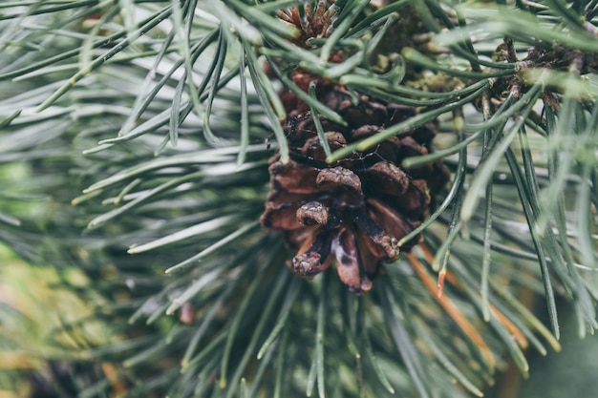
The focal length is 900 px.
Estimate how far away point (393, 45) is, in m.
0.247
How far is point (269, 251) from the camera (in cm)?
26.8
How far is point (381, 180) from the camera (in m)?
0.218
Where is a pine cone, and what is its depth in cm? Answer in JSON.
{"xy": [349, 188], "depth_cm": 20.8}
